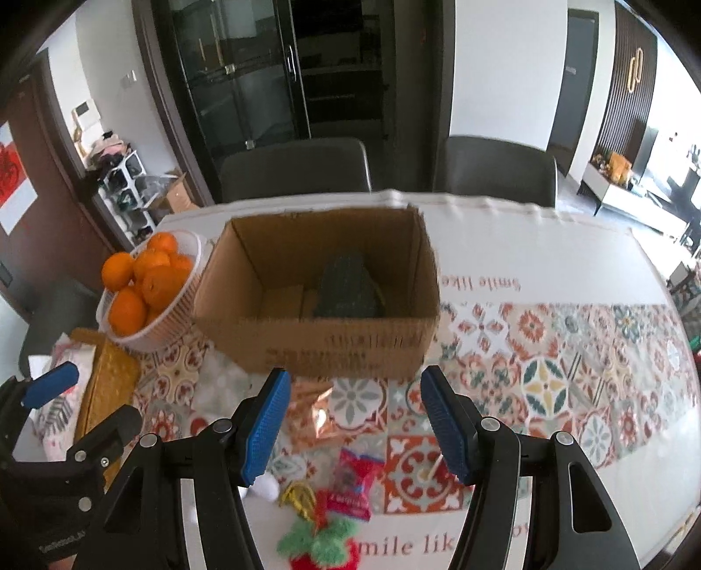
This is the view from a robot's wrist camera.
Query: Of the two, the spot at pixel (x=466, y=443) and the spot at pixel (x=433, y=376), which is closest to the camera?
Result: the spot at pixel (x=466, y=443)
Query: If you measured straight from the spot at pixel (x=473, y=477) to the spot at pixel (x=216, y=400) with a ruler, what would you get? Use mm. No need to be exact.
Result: 357 mm
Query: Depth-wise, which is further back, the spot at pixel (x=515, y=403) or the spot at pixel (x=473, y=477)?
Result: the spot at pixel (x=515, y=403)
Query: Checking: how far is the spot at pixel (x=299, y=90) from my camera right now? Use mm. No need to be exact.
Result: 1025 mm
